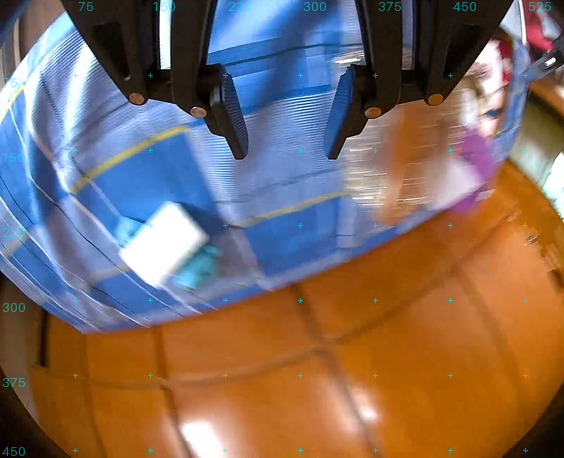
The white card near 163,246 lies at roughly 22.0 centimetres from the camera.
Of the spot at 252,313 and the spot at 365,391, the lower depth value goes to the spot at 365,391.
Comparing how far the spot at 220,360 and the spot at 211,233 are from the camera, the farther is the spot at 220,360.
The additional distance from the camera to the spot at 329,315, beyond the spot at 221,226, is 13.5 centimetres.
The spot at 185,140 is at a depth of 19.0 centimetres.
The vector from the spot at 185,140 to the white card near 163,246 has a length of 12.3 centimetres.
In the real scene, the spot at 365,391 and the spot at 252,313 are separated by 29.9 centimetres, point to point.
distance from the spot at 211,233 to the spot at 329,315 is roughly 30.1 centimetres
